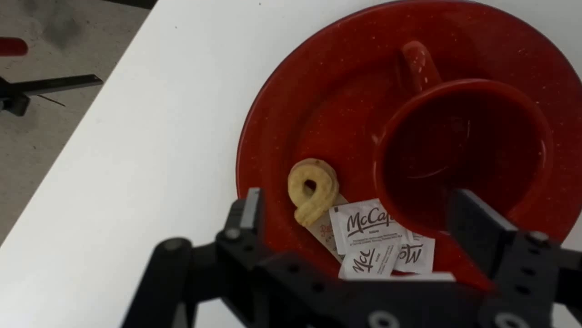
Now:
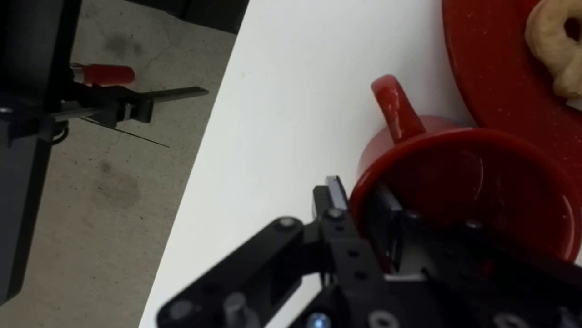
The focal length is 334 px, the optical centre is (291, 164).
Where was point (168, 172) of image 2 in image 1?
[75, 107]
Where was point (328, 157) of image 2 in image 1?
[154, 204]
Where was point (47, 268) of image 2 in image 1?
out of view
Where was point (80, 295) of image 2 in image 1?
out of view
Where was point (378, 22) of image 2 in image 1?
[207, 127]
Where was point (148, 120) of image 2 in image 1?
[19, 114]
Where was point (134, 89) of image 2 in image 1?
[57, 8]
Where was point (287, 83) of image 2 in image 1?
[133, 143]
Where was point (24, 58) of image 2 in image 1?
out of view
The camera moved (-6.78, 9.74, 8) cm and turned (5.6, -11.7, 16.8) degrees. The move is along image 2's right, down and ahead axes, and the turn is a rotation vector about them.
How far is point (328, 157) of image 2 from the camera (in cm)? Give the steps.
In image 1: (154, 204)
Lens distortion: small
With the camera's turn undone = (154, 204) rotated by (-5.6, 11.7, -16.8) degrees = (247, 261)
Disparity in y = 261 − 157 = 104 px
Pixels from centre = 261 − 164 = 97 px
Depth = (focal length × move down − pixels from centre × move ahead) ÷ disparity = (334 × 9.74 − 97 × 8) ÷ 104 = (3253.16 − 776) ÷ 104 = 2477.16 ÷ 104 = 23.8 cm
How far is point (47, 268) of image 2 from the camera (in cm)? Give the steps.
In image 1: out of view, so can't triangulate
Depth by eye ≈ 178.9 cm
